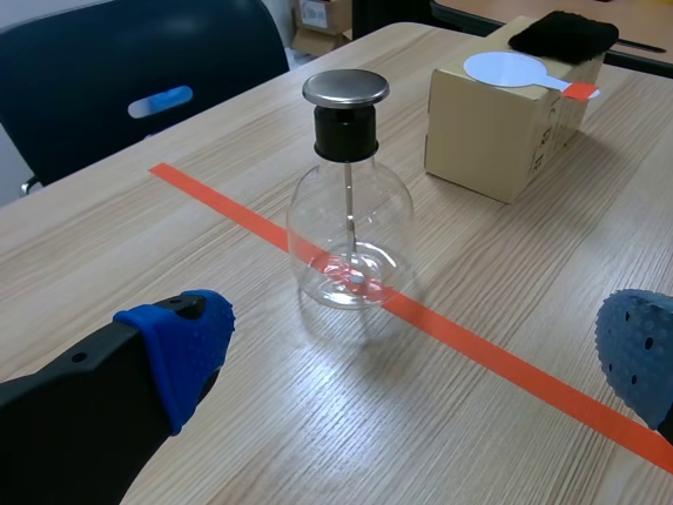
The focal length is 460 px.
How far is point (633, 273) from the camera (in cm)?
36.9
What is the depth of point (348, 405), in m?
0.294
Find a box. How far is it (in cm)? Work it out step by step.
Location: (495, 135)
Endpoints: (453, 57), (538, 173)
Size in pixels = sqrt((538 - 453)**2 + (173 - 57)**2) = 144 px
Physical size ~ 13.3 cm
Distance = focal length * physical size / size in pixels = 460 * 13.3 / 144 = 42.5 cm
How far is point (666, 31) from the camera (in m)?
0.770
